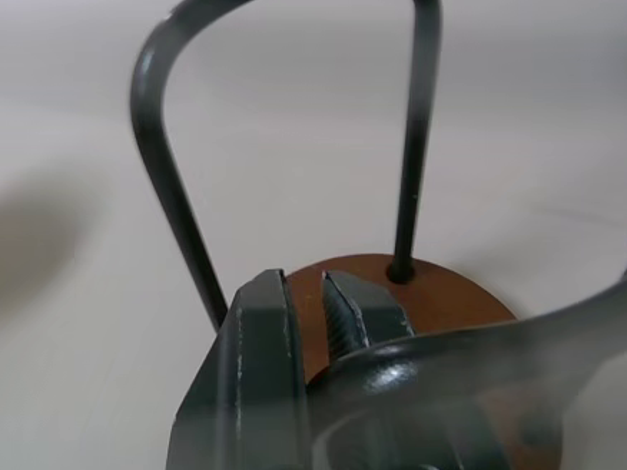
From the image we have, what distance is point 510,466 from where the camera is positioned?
64 millimetres

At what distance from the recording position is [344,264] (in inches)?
7.74

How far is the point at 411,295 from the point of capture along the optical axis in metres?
0.186

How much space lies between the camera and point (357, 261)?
19.7 cm

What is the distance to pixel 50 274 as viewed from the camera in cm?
22.8

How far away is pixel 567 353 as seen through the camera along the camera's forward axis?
0.088 meters

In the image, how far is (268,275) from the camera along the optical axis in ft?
0.293
